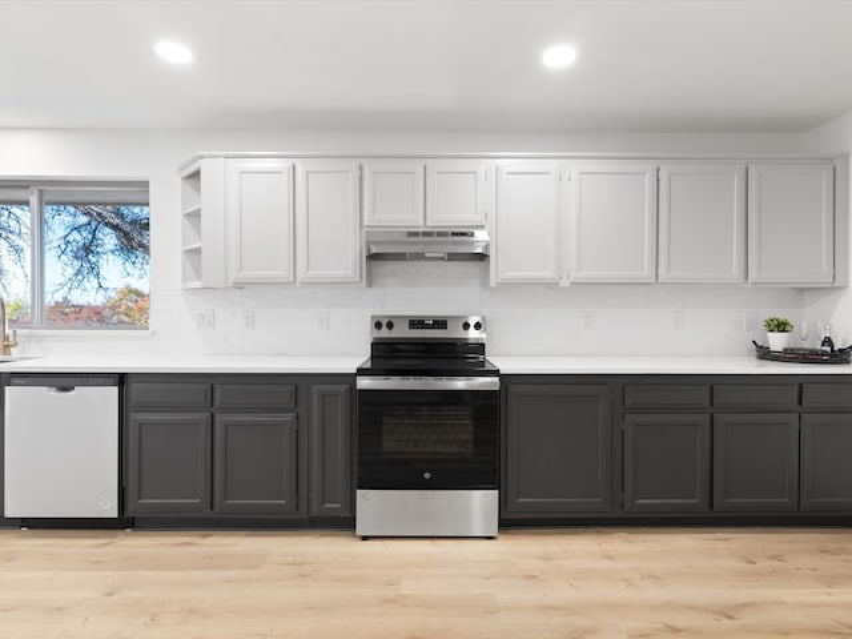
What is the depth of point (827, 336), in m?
3.42
